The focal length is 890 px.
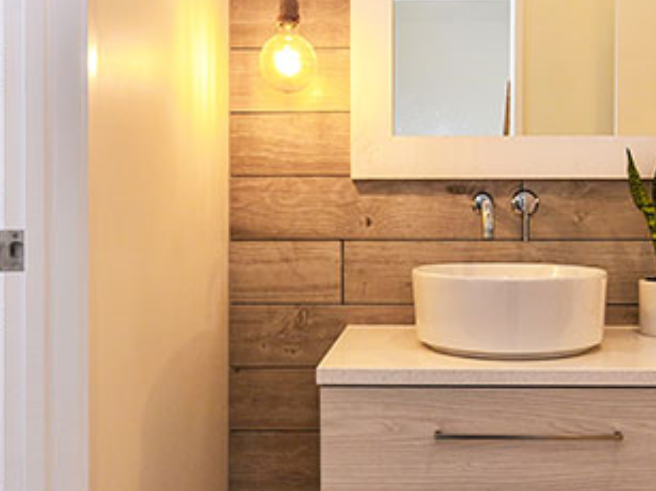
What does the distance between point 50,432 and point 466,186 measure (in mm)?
1089

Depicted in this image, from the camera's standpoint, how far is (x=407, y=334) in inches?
74.1

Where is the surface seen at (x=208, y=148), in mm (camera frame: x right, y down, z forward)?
(-248, -206, 1902)

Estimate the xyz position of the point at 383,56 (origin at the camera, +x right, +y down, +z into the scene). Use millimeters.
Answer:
(128, -425, 1989)

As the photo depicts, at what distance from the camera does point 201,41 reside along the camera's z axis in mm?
1858

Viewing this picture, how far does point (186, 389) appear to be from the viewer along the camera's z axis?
1757 mm

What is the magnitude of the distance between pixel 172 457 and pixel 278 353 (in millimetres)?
457

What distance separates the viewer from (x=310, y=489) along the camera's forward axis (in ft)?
6.78

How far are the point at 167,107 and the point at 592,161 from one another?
930 millimetres

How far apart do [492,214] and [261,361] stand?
63cm

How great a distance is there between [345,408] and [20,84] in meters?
0.71

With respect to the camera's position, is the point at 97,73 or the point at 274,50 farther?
the point at 274,50

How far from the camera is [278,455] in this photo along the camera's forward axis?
6.81 ft

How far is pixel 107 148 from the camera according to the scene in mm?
1368

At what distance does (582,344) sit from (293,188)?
2.55 feet

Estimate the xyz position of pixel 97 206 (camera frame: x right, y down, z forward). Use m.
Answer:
(-0.33, -0.06, 1.33)

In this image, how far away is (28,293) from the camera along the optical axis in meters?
1.26

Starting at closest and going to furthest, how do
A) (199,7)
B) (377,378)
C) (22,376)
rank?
(22,376) → (377,378) → (199,7)

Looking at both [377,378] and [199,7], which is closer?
[377,378]

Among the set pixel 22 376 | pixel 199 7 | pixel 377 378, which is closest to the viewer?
pixel 22 376

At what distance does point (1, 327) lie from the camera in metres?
1.29

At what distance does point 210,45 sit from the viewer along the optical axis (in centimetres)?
192
